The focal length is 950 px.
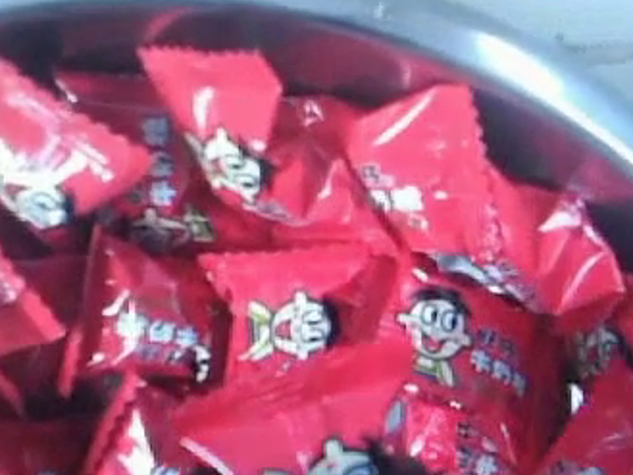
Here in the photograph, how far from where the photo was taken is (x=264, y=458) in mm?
106

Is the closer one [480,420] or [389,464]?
[389,464]

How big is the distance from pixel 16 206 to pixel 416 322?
2.67 inches

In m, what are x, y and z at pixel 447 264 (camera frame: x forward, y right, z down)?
(0.161, 0.022, 0.005)

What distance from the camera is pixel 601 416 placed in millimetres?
155

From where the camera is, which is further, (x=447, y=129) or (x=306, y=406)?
(x=447, y=129)

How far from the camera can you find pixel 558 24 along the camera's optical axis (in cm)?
16.9

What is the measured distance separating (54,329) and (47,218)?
1.7cm

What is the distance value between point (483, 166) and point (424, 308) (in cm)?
2.9

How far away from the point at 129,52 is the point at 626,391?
0.314 feet

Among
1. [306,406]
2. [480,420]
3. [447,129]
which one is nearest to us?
[306,406]

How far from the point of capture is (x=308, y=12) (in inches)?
5.18

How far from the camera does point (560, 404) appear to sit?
0.530 ft

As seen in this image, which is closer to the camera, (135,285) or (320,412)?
(320,412)

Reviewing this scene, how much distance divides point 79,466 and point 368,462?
0.073 meters

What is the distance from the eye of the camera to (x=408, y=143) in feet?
0.473

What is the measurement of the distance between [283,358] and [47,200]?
0.157 feet

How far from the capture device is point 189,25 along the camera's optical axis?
137 millimetres

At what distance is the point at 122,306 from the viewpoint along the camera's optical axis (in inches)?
6.09

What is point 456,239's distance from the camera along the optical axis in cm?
15.3

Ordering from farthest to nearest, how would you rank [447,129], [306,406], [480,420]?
1. [480,420]
2. [447,129]
3. [306,406]

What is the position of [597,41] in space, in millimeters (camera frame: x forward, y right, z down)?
(170, 50, -35)

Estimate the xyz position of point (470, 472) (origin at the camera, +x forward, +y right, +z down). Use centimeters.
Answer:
(16.4, 2.7, 4.1)
